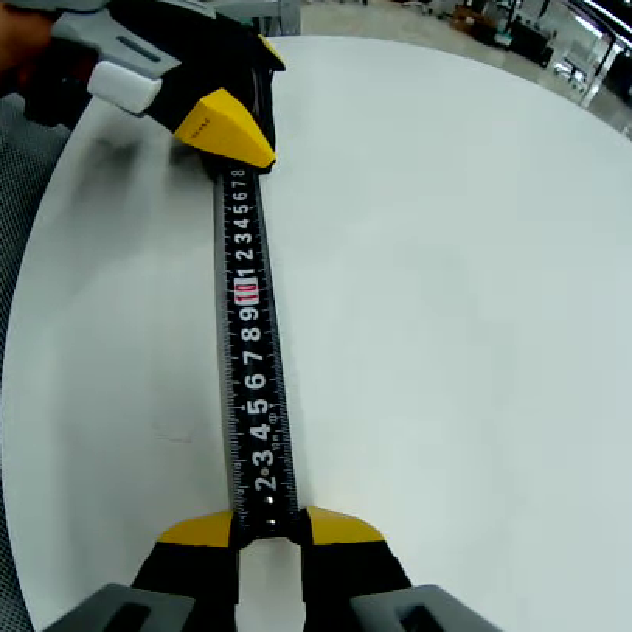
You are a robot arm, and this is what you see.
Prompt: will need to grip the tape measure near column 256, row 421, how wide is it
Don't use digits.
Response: two centimetres

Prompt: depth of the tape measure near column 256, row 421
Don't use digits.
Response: twelve centimetres

